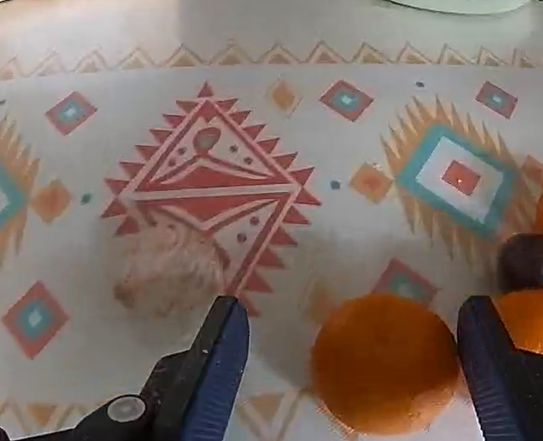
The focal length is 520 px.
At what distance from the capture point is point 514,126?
0.201 meters

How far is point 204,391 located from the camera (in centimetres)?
8.3

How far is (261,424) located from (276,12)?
19.2 centimetres

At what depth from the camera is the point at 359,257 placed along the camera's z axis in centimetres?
16.0

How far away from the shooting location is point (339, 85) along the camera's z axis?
209 millimetres

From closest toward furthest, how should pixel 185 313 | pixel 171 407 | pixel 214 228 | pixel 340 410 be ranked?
1. pixel 171 407
2. pixel 340 410
3. pixel 185 313
4. pixel 214 228

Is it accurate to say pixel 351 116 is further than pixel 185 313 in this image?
Yes

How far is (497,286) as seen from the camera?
154mm

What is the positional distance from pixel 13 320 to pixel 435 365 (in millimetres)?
119

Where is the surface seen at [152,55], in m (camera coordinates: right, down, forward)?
(-0.054, -0.071, 0.216)

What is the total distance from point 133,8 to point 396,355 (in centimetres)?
21.0

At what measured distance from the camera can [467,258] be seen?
16.1 cm

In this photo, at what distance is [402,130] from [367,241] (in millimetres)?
56

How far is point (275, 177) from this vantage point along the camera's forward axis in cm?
17.8

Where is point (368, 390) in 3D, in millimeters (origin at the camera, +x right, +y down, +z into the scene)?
(21, 39, 113)

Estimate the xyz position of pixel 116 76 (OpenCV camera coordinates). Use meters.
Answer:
(-0.067, -0.059, 0.207)

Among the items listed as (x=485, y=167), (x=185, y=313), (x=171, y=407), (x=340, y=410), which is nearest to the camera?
(x=171, y=407)

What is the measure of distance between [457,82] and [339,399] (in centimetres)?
15.9

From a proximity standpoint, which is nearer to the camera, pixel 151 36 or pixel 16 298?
pixel 16 298

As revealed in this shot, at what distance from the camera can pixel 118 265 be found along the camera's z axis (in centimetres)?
15.4

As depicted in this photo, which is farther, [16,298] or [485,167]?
[485,167]

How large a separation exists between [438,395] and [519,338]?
23 millimetres

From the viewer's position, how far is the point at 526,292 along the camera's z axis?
12.0cm
